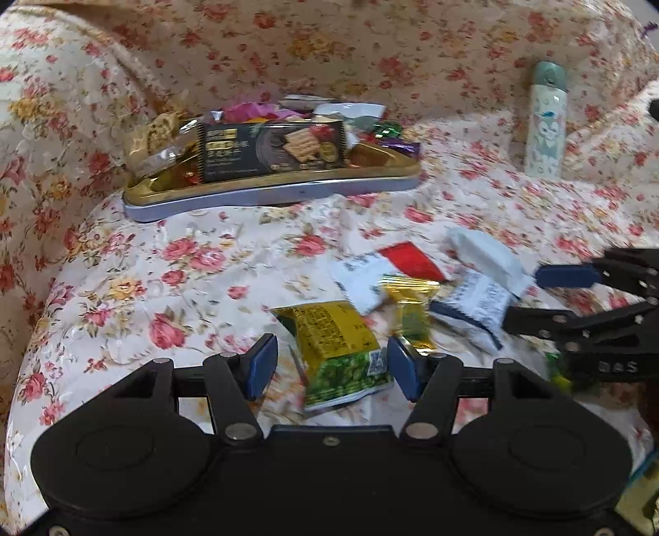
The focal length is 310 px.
Prompt: At what distance from the camera does the spot at pixel (x=429, y=362) appear? (Unit: millimeters)
Response: Close to 100 mm.

Prompt: At what distance from the camera does the yellow-green packet seen at (x=336, y=351) appear? (Unit: millimeters)
Response: Close to 131 mm.

Prompt: At what distance from the camera does the spot at pixel (x=409, y=335) appear? (Unit: millimeters)
Response: Close to 165 mm.

